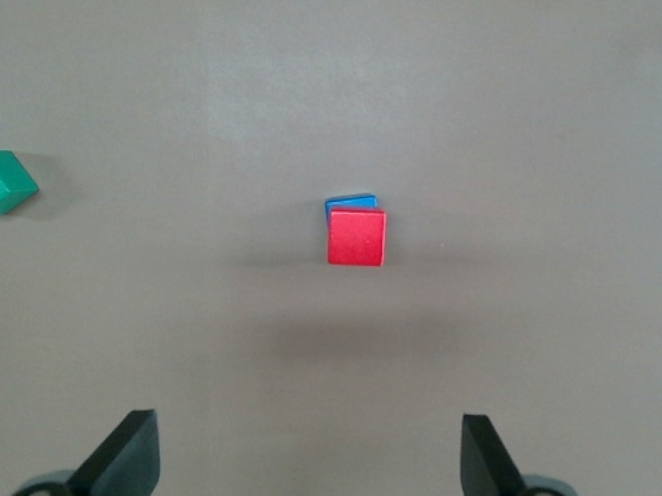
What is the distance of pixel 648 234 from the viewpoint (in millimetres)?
550

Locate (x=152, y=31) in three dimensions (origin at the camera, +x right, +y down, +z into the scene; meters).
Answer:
(-0.178, -0.217, 0.514)

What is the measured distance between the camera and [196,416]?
0.587 meters

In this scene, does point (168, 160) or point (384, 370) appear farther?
point (384, 370)

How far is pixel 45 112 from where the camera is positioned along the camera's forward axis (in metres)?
0.529

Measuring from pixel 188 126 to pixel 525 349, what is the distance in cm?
43.7

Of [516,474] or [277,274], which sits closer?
[516,474]

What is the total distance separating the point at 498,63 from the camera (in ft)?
1.702

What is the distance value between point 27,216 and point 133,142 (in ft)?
0.454

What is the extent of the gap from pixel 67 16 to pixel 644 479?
0.817 metres

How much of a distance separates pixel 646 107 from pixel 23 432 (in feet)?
2.525

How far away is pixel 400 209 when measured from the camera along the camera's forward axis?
54.5 cm

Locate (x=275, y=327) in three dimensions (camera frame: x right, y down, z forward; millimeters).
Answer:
(-61, 87, 568)

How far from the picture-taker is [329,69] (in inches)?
20.49

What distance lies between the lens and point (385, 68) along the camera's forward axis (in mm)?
520

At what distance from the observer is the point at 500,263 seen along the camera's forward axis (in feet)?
1.823

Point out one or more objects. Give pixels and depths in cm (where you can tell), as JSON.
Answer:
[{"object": "blue cube", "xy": [350, 202]}, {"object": "red block", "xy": [356, 237], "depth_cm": 44.8}]
